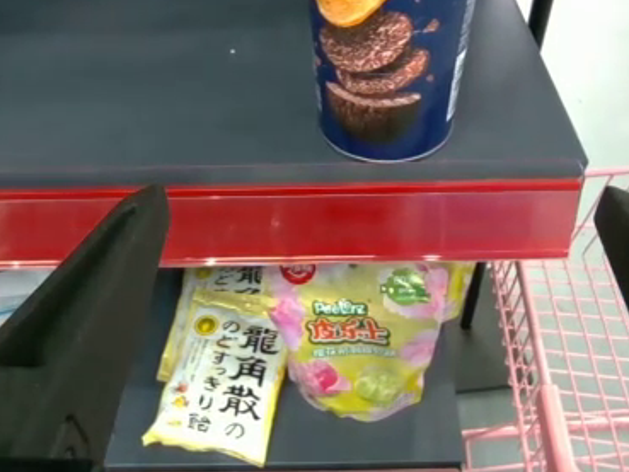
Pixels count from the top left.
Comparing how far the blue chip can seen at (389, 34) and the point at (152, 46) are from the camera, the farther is the point at (152, 46).
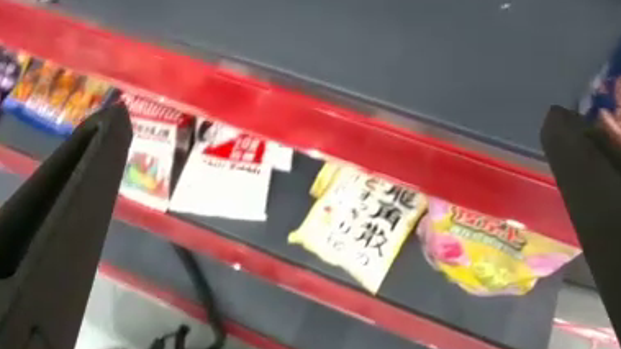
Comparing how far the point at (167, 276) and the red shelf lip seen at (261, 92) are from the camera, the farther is the point at (167, 276).
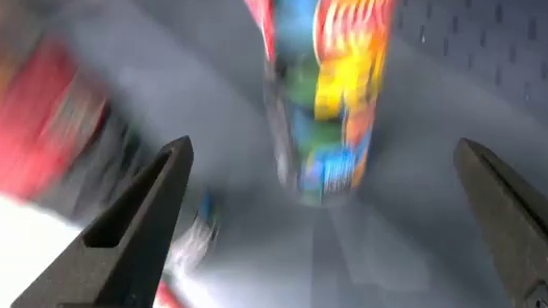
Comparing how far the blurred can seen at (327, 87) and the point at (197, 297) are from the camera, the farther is the point at (197, 297).
